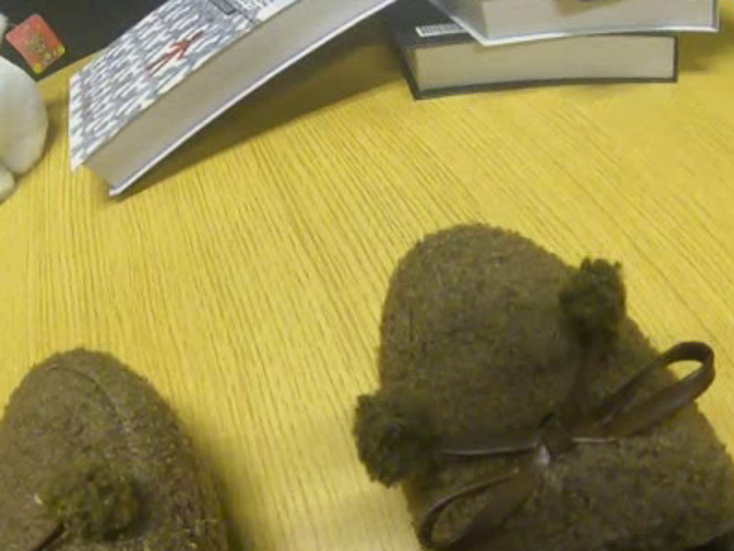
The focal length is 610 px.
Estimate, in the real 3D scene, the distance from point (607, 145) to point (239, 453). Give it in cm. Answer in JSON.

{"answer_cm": 24.3}

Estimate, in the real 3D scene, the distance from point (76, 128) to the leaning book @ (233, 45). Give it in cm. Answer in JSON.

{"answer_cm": 12.2}

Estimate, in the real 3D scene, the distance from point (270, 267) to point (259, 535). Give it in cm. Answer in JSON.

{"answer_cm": 13.6}

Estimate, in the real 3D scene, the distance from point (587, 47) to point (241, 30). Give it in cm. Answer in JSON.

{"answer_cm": 18.4}

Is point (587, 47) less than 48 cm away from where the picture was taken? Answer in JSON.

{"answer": true}

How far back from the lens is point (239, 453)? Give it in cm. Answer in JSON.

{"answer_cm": 21.9}

